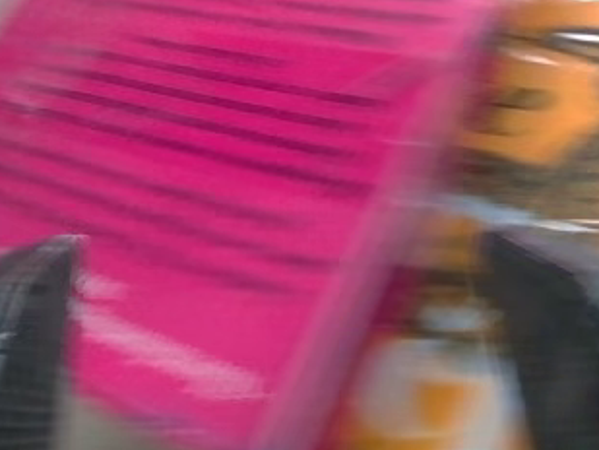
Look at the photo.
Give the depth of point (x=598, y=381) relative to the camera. 7.7 cm
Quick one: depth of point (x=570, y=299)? 8.2 cm
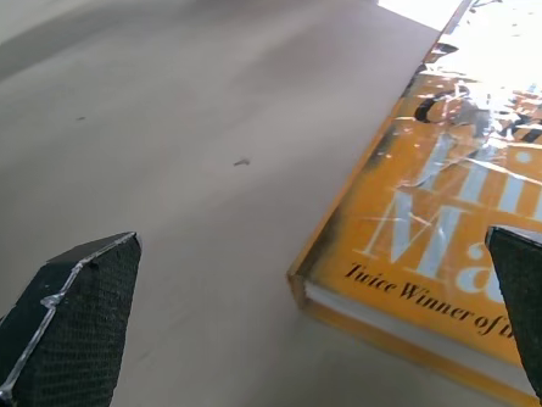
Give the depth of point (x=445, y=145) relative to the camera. 17.9 cm
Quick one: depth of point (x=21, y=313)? 6.7 cm
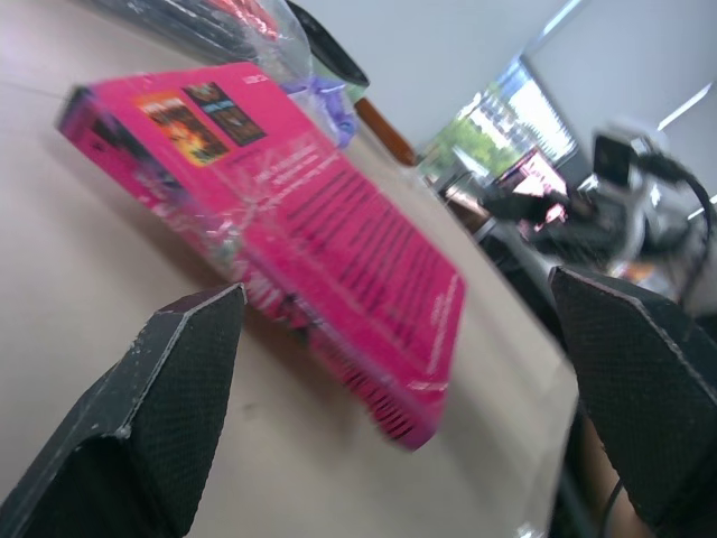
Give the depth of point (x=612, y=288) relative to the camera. 7.9 cm
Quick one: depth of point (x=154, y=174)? 18.0 cm
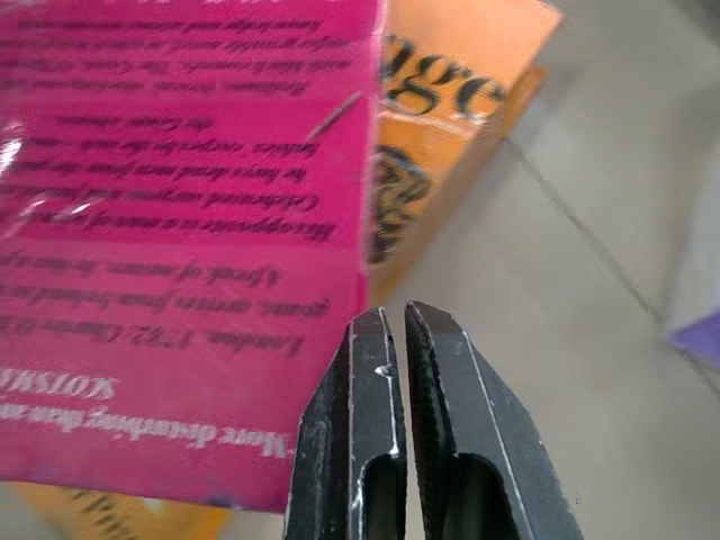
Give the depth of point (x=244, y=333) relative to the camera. 10.3 cm
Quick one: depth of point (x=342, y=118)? 12.0 cm
